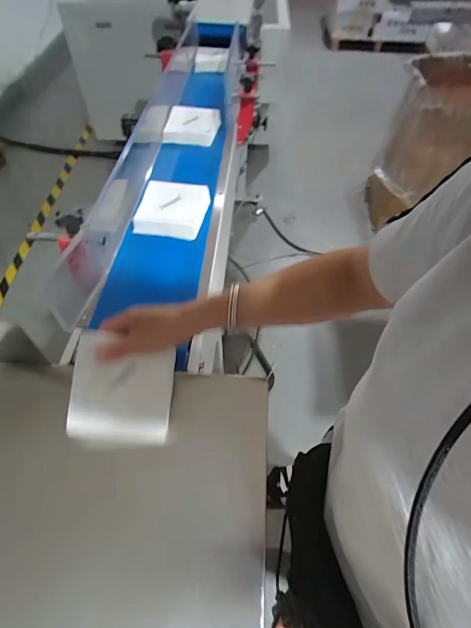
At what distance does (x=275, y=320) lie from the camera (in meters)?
0.473

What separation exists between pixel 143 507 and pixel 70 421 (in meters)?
0.252

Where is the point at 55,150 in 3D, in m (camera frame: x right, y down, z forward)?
(-1.170, -1.067, 2.387)

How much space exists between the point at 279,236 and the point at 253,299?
1.572 m

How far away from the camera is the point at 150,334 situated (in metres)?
0.462

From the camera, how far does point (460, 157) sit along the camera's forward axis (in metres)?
1.509

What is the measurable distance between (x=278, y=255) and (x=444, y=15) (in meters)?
1.091

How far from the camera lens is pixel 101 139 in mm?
2417

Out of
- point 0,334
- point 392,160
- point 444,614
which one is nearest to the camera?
point 444,614

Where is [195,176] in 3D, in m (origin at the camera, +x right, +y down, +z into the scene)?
(-0.103, -0.355, 0.943)

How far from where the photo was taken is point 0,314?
169.1 cm

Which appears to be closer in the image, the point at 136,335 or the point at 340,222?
the point at 136,335

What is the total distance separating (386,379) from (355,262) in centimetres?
21.9

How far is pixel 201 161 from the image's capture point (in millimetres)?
923

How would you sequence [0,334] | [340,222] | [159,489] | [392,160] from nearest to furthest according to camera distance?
[0,334] → [159,489] → [392,160] → [340,222]

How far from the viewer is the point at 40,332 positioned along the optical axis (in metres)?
1.810

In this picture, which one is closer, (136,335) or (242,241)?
(136,335)

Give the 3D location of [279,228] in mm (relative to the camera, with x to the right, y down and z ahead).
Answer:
(242, -472, 2028)

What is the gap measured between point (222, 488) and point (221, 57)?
121.8cm

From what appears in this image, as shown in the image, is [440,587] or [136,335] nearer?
[440,587]

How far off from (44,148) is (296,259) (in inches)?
69.50

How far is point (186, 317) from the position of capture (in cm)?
46.3

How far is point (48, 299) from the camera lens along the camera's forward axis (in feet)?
5.958
